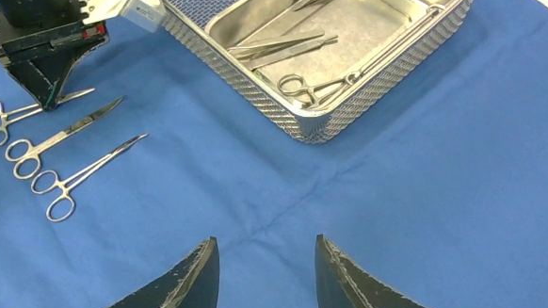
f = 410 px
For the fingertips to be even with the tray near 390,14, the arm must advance 14 inches.
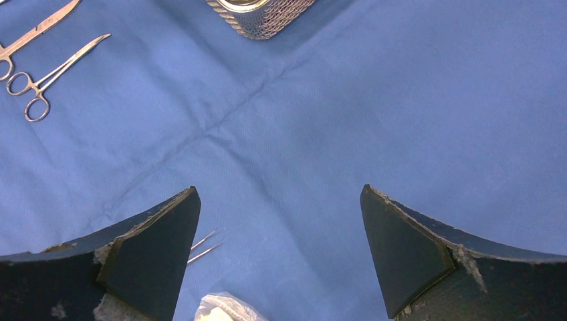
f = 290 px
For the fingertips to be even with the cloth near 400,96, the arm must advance 6 inches.
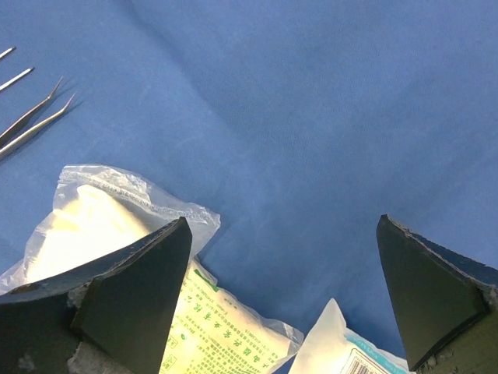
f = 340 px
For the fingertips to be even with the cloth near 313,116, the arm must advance 4 inches.
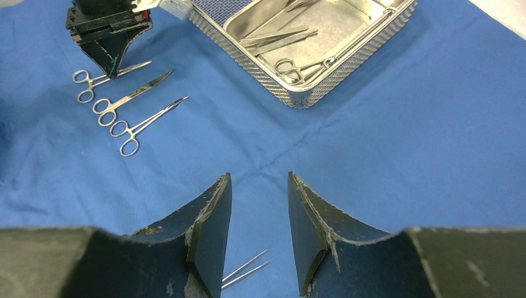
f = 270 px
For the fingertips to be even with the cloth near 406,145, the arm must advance 5 inches.
